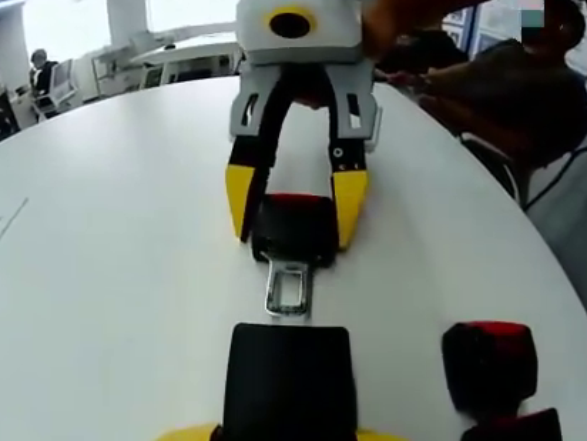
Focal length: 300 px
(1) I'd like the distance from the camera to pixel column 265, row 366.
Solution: Approximately 100 millimetres.
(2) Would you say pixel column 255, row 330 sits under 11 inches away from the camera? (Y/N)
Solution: Y
